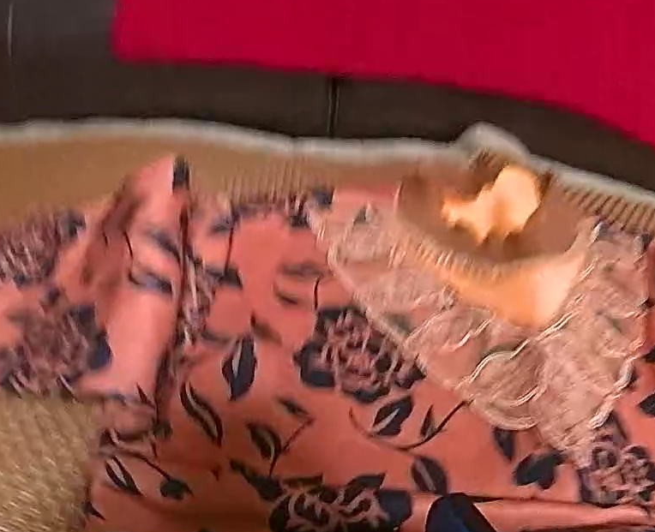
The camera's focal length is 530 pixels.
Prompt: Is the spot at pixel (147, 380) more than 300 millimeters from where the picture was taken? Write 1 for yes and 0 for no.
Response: 0

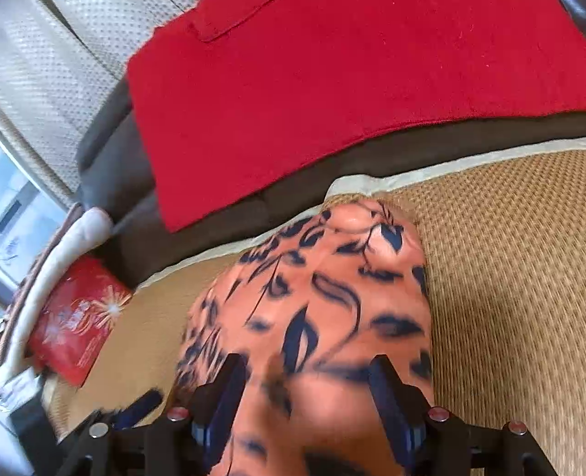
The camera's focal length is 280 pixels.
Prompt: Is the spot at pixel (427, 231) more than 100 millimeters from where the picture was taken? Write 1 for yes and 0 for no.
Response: 1

